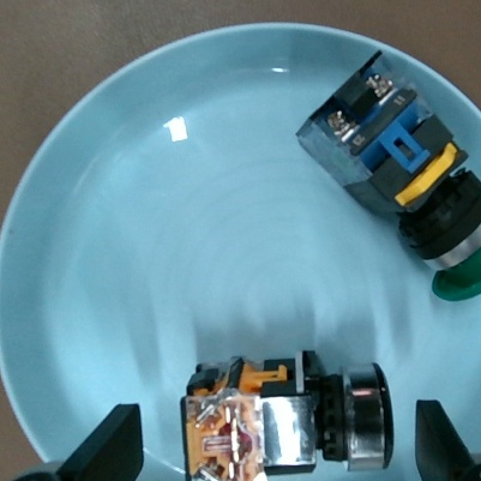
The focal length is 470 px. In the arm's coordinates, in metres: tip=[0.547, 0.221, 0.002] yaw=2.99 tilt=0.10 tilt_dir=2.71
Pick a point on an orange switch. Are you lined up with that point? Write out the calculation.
Orange switch: pixel (283, 425)
Spot straight below the gripper: (281, 412)
Offset right in the picture ~ -0.001 m
Offset up in the picture ~ 0.004 m
Picture right, in the arm's axes = (cos(yaw), sin(yaw)) = (cos(2.99), sin(2.99)) = (-0.989, 0.151)
Picture up, in the arm's axes = (-sin(yaw), cos(yaw)) = (-0.151, -0.989)
Move = offset right * picture right + offset up * picture up = -0.001 * (-0.989, 0.151) + 0.004 * (-0.151, -0.989) = (0.000, -0.004) m
New position = tip + move = (0.547, 0.221) + (0.000, -0.004) = (0.547, 0.217) m
Length of the move = sqrt(0.000**2 + (-0.004)**2) = 0.004 m
Lined up (within 0.02 m)? 0.004 < 0.02, so yes
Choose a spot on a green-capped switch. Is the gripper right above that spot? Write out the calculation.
Green-capped switch: pixel (403, 190)
Spot straight below the gripper: (281, 412)
Offset right in the picture ~ 0.037 m
Offset up in the picture ~ 0.077 m
Picture right, in the arm's axes = (cos(yaw), sin(yaw)) = (cos(2.99), sin(2.99)) = (-0.989, 0.151)
Picture up, in the arm's axes = (-sin(yaw), cos(yaw)) = (-0.151, -0.989)
Move = offset right * picture right + offset up * picture up = 0.037 * (-0.989, 0.151) + 0.077 * (-0.151, -0.989) = (-0.048, -0.071) m
New position = tip + move = (0.547, 0.221) + (-0.048, -0.071) = (0.499, 0.150) m
Length of the move = sqrt((-0.048)**2 + (-0.071)**2) = 0.086 m
Lined up (within 0.02 m)? 0.086 >= 0.02, so no
